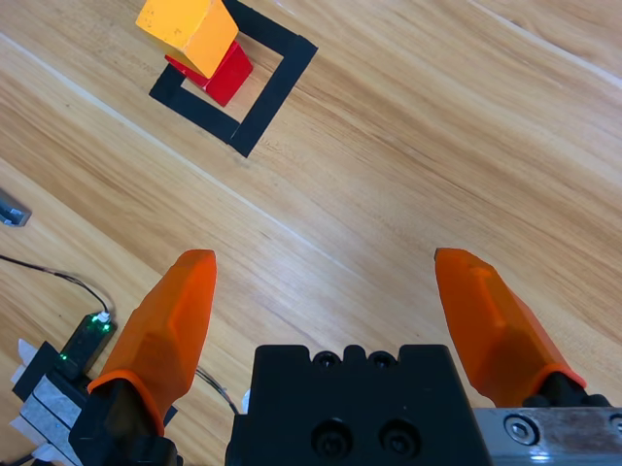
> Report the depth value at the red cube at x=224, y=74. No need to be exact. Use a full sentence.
Measured from the camera, the red cube at x=224, y=74 is 27 centimetres away.
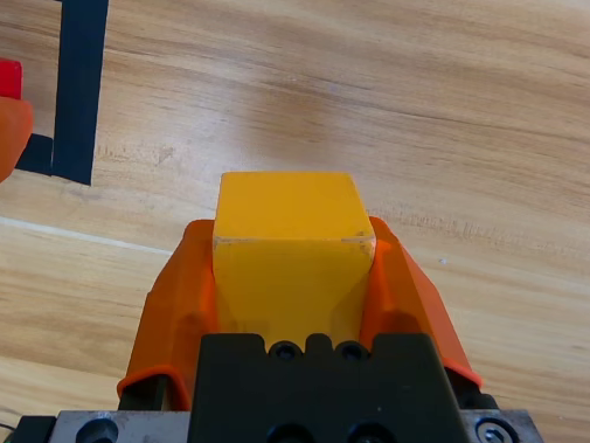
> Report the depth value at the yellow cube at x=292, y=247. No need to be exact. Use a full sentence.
Measured from the camera, the yellow cube at x=292, y=247 is 12 centimetres away.
